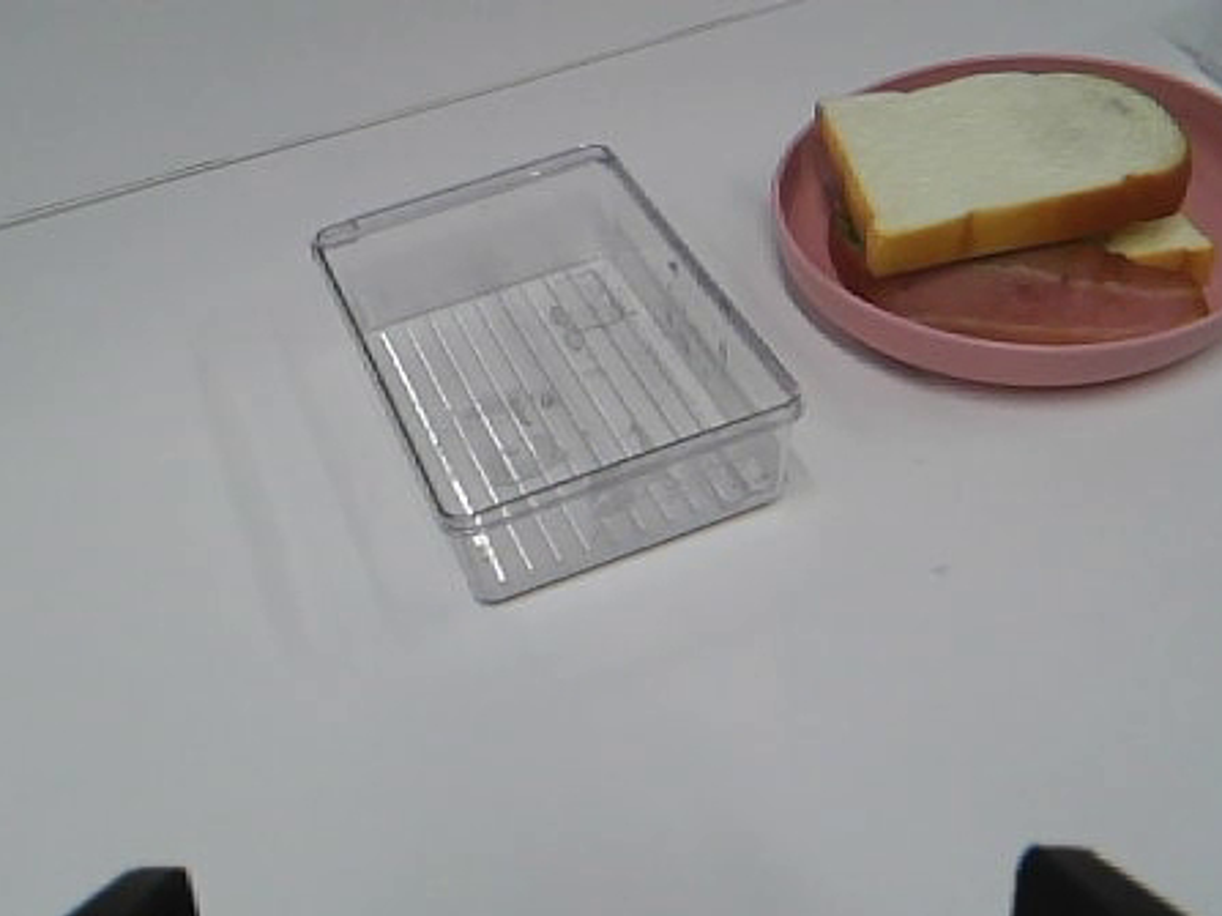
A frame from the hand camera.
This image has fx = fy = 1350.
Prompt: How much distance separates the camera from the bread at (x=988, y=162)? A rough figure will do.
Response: 53cm

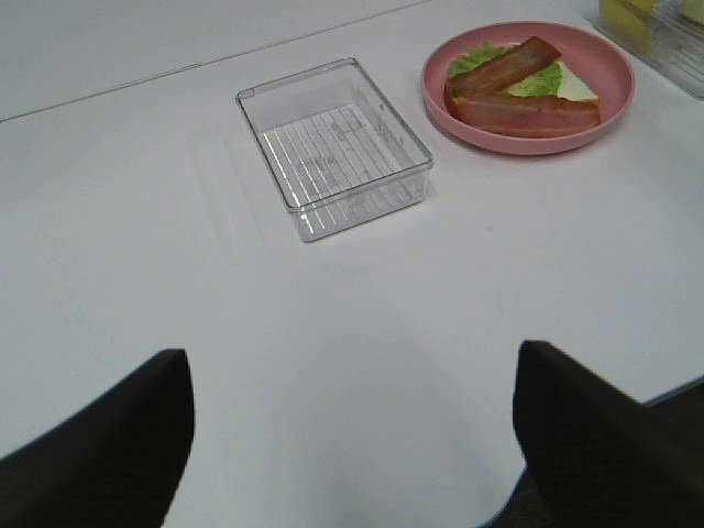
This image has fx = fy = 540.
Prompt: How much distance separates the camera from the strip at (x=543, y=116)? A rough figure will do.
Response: 52cm

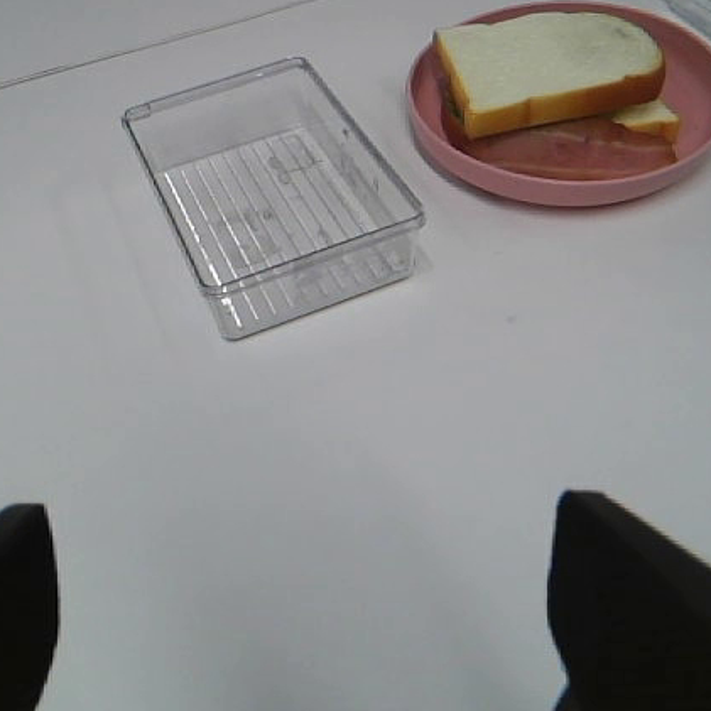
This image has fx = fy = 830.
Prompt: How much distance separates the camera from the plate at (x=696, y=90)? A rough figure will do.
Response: 56cm

